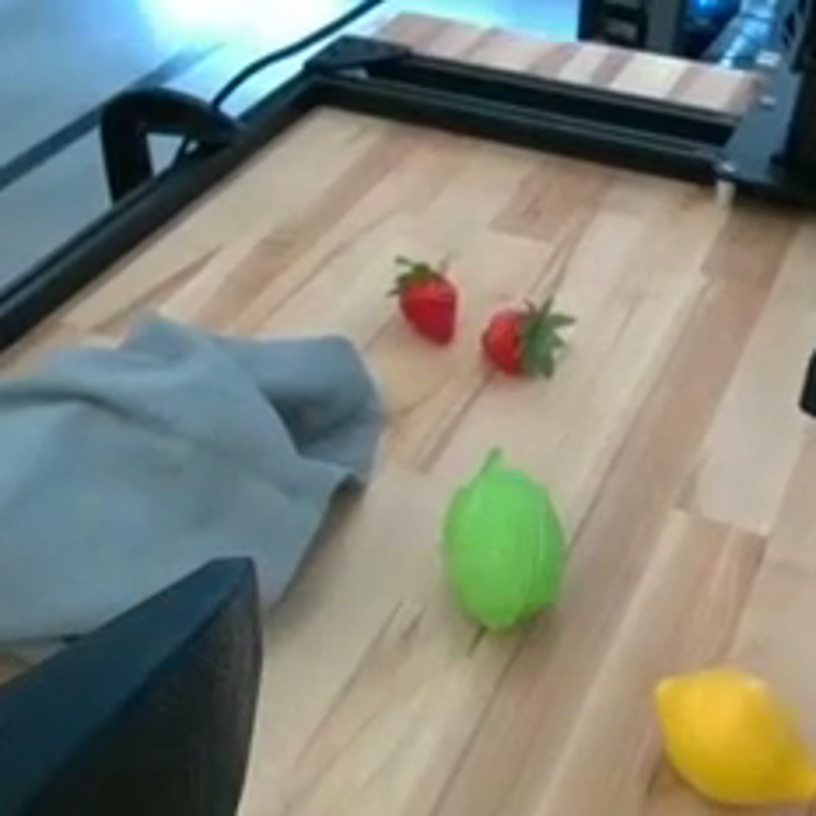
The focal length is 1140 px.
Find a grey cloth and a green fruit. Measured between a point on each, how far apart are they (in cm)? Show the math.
Grey cloth: at (117, 478), depth ≈ 45.5 cm
Green fruit: at (506, 541), depth ≈ 44.2 cm
Difference across the image ≈ 15.7 cm
Depth difference = 45.5 - 44.2 = 1.3 cm
Straight-line distance = √(difference across the image² + depth difference²) = √(15.7² + 1.3²) = 15.8 cm
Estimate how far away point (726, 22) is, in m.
2.628
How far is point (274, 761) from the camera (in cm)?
41.4
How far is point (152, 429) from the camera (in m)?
0.468
